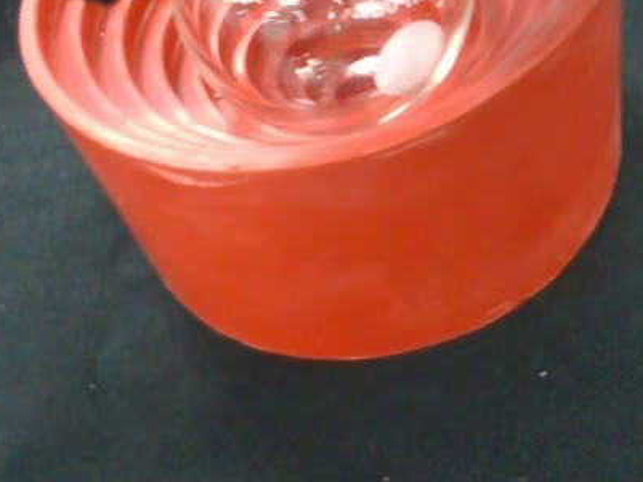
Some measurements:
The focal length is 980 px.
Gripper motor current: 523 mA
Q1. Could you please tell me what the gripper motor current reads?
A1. It reads 523 mA.

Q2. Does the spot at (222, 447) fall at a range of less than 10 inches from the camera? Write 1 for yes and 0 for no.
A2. 1

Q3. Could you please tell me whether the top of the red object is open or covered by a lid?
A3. The top of the red object is open.

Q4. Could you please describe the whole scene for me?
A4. A red, round object with curved ridges on its inner wall sits on a dark surface. Inside it is a clear, shiny, rounded object with a whitish patch on it. A few tiny pale specks are scattered on the dark surface.

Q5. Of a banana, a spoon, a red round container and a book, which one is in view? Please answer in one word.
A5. Container

